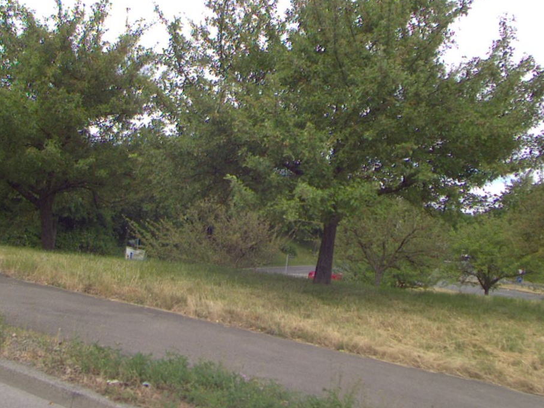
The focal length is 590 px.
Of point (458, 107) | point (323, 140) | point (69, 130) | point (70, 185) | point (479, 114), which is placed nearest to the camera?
point (458, 107)

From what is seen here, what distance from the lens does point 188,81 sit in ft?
33.4

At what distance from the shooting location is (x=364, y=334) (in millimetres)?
8061

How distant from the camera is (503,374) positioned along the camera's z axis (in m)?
7.03

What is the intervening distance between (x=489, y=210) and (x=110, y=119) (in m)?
9.60

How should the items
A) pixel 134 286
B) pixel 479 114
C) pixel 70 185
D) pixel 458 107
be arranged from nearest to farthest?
pixel 134 286
pixel 458 107
pixel 479 114
pixel 70 185

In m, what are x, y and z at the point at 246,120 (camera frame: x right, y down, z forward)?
(-0.40, -1.20, 8.98)

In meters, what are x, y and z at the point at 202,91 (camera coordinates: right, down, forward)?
(-1.22, -1.87, 10.34)

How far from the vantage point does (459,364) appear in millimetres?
7109

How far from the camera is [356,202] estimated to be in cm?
903

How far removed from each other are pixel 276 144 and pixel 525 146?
18.3ft

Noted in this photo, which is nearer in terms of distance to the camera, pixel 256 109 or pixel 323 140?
pixel 256 109

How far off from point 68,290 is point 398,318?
5.11 metres

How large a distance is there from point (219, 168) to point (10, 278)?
4.03 m

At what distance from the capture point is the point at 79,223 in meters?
48.4

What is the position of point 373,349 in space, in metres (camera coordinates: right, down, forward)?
(1.22, 1.71, 7.34)

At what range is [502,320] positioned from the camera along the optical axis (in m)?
10.9

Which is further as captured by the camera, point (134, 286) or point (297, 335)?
point (134, 286)

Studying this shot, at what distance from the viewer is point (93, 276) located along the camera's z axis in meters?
9.20

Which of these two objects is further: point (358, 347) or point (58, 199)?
point (58, 199)

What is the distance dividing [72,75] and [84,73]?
4.15ft

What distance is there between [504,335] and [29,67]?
10511 mm

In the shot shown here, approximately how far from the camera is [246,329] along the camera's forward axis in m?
7.81
